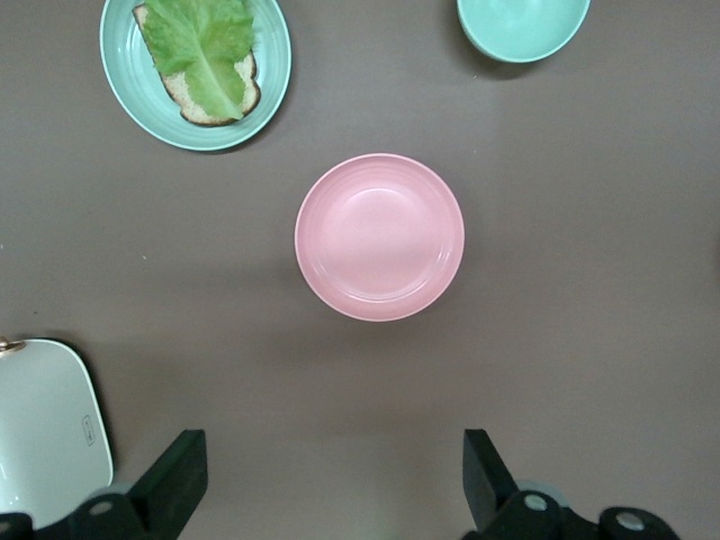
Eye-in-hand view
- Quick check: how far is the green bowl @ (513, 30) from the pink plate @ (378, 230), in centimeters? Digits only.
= 26.3
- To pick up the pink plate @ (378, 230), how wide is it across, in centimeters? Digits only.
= 19.6
